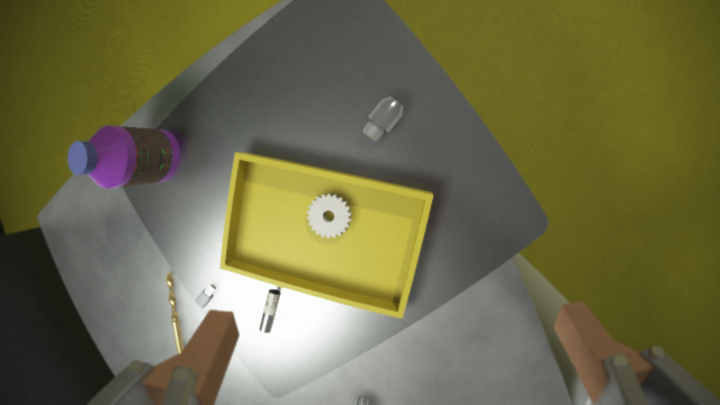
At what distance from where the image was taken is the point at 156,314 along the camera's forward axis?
0.420m

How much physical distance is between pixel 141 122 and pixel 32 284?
0.375 meters

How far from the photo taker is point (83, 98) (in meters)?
1.197

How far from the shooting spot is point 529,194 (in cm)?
33.7

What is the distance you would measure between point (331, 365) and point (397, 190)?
0.688 ft

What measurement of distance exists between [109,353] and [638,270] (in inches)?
54.71

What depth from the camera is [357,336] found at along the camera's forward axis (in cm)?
38.0

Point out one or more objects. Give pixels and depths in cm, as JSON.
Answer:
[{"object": "bottle", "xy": [126, 156], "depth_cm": 29.8}, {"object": "battery", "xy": [269, 311], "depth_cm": 37.6}, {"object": "tray", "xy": [314, 260], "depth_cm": 37.3}, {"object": "plug", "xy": [384, 118], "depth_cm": 32.7}, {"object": "gear", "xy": [321, 219], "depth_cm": 35.7}]

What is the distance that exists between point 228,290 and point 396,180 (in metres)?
0.222

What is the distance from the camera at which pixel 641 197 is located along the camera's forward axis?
94.8cm

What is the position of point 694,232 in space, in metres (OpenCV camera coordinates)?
(1.150, 0.102, 0.923)

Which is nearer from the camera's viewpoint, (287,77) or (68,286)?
(287,77)

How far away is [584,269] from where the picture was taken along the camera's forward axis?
1.003 m

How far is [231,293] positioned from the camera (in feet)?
1.299

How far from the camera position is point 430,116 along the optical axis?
0.343 m

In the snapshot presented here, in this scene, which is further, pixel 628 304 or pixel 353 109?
pixel 628 304

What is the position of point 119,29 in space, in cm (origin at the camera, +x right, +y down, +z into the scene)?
(-93.2, -67.0, 113.9)
